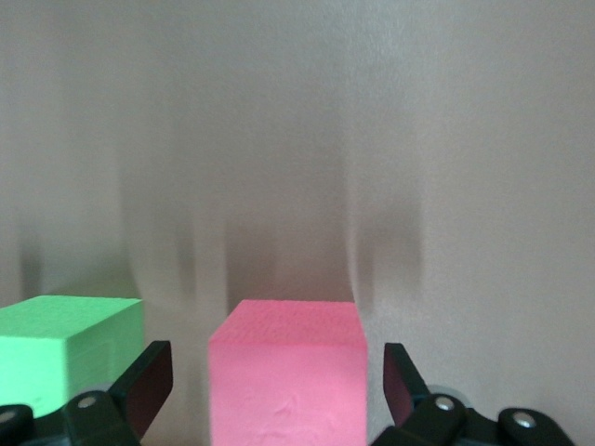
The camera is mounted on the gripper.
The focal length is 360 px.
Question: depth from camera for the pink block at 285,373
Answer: about 12.6cm

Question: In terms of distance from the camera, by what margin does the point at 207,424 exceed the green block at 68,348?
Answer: about 5.8cm

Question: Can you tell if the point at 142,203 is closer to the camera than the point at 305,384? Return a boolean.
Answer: false

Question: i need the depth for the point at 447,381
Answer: about 18.8cm

